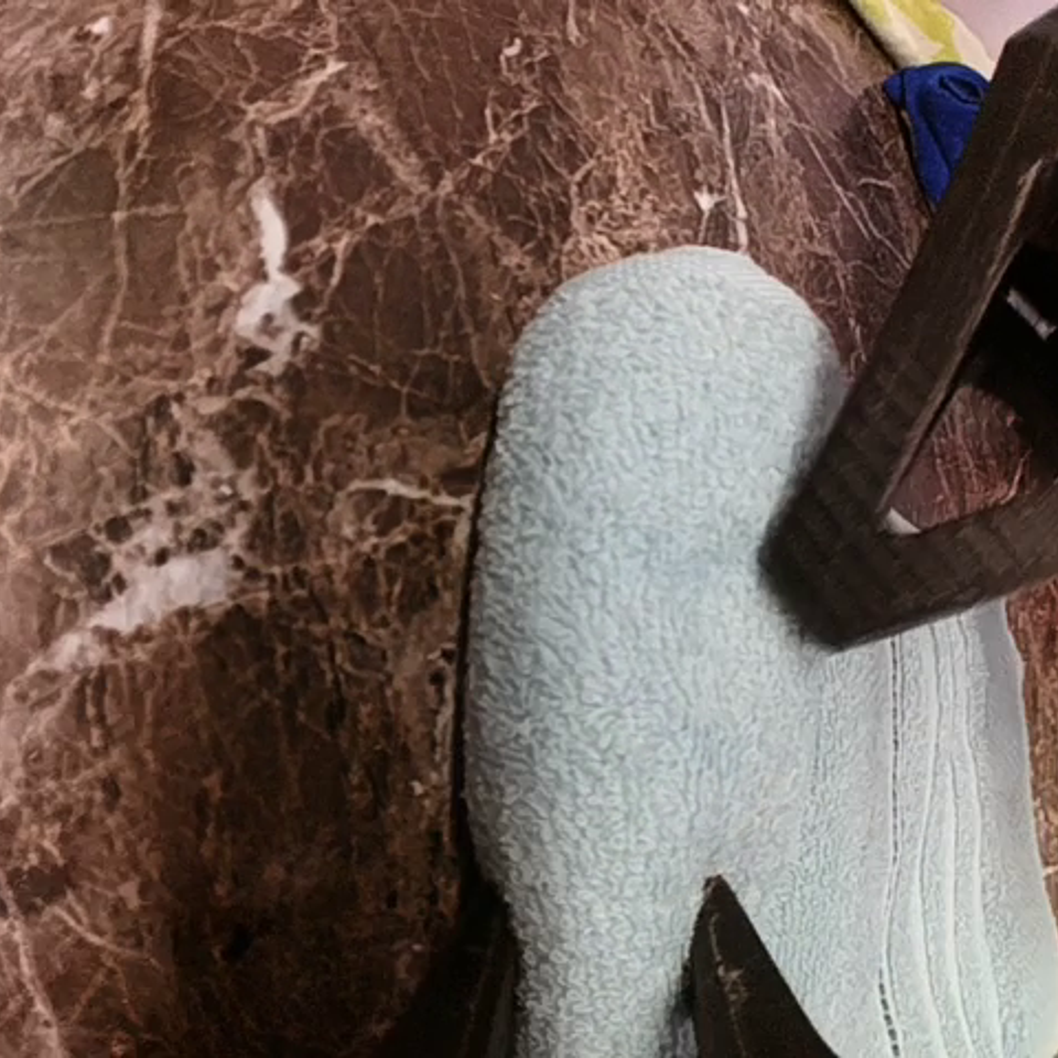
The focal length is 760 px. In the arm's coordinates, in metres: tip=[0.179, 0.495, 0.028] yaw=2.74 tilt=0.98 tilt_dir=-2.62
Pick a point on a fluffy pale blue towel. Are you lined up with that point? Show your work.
Fluffy pale blue towel: pixel (666, 739)
Where the gripper would land if lowered straight down: (601, 914)
Offset right in the image ≈ -0.008 m (as if seen from straight overhead; perspective puts the point's pixel right of the landing spot)
Offset up in the image ≈ 0.024 m
Image right, in the arm's axes = (cos(yaw), sin(yaw)) = (cos(2.74), sin(2.74)) = (-0.920, 0.391)
Image up, in the arm's axes = (-sin(yaw), cos(yaw)) = (-0.391, -0.920)
Move = offset right * image right + offset up * image up = -0.008 * (-0.920, 0.391) + 0.024 * (-0.391, -0.920) = (-0.002, -0.025) m
New position = tip + move = (0.179, 0.495) + (-0.002, -0.025) = (0.177, 0.470) m
Distance to move = sqrt((-0.002)^2 + (-0.025)^2) = 0.025 m
Lined up (within 0.02 m)? 0.025 >= 0.02, so no
